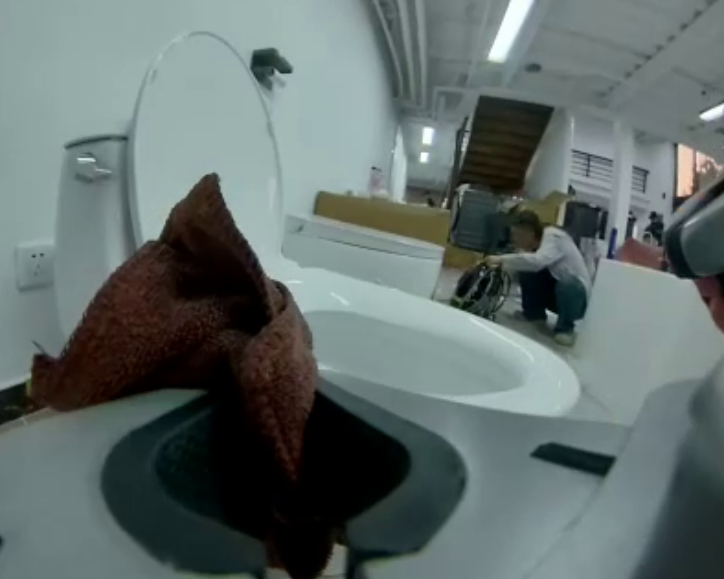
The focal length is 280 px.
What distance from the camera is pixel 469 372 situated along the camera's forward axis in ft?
1.375

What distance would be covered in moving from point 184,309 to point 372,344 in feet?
1.414

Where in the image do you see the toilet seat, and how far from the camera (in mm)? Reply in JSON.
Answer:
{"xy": [421, 344], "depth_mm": 466}

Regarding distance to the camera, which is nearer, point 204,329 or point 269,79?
point 204,329

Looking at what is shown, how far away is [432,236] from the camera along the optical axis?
1654mm

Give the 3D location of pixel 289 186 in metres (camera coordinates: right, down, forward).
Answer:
(-0.359, -0.532, 1.331)

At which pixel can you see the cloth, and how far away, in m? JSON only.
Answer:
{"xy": [221, 317], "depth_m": 0.083}

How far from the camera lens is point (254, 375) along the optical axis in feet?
0.233

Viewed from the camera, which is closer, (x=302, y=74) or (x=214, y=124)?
(x=214, y=124)

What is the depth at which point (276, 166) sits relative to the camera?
52.0cm

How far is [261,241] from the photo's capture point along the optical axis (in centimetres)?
47.8

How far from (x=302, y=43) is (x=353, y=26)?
1.040 meters

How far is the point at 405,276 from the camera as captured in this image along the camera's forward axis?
3.688ft

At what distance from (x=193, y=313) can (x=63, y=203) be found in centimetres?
38.1

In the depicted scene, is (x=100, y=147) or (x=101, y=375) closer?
(x=101, y=375)

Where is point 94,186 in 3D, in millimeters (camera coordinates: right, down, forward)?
(-294, -108, 200)

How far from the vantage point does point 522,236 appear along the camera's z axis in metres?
3.765

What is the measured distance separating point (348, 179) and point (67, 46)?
225.3cm

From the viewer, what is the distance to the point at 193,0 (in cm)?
41.4
